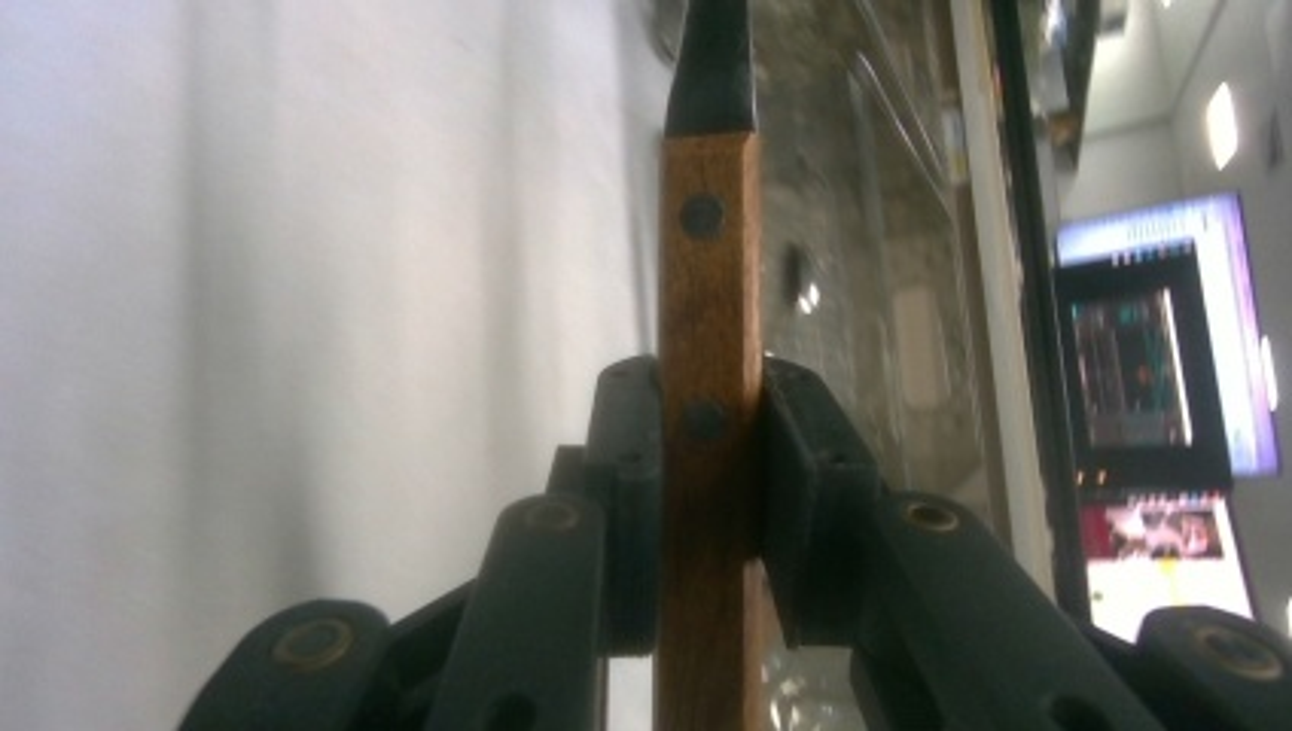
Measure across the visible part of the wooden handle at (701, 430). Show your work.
Actual size ≈ 1.2 cm
Endpoints: (665, 430), (754, 430)
Apparent size = 754 - 665 = 89 px
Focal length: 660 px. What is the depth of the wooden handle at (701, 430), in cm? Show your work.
Depth = focal length · actual size / apparent size = 660 · 1.2 / 89 = 8.9 cm
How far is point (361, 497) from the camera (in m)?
0.129
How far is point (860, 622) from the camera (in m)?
0.073
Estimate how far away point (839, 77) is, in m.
0.215
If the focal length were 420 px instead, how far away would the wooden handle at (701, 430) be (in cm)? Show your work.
Depth = focal length · actual size / apparent size = 420 · 1.2 / 89 = 5.7 cm
